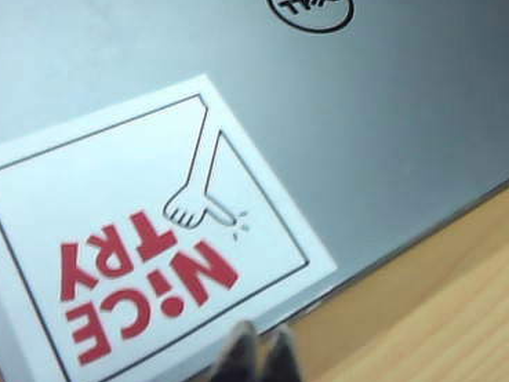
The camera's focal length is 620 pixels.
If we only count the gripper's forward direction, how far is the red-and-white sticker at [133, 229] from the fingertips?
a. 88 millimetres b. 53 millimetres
a.

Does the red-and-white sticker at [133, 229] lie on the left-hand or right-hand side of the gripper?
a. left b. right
a.

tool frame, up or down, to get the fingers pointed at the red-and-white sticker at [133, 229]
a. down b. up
a.

